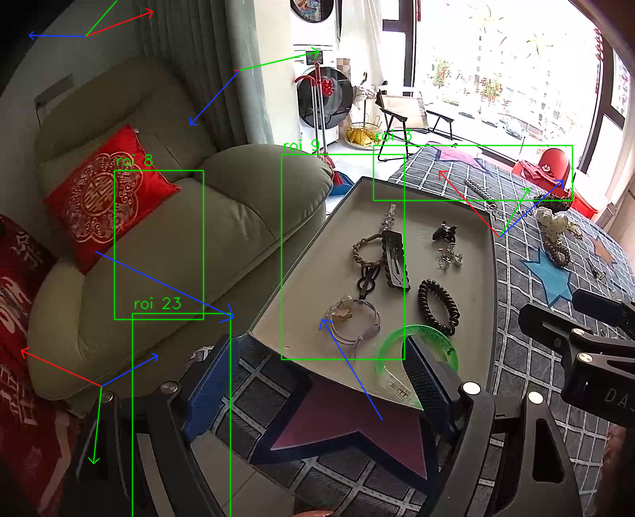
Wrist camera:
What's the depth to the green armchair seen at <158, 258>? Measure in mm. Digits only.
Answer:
446
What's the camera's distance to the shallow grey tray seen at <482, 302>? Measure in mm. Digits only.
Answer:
236
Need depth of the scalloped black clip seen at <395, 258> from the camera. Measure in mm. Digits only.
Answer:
271
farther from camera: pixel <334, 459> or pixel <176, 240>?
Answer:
pixel <176, 240>
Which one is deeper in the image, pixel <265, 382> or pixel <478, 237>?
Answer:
pixel <478, 237>
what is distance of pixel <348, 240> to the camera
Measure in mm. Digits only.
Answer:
306
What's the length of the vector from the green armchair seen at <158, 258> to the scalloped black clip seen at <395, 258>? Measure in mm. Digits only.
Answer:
468
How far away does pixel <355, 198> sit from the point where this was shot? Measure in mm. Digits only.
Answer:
349
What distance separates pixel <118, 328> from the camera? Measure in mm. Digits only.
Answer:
363
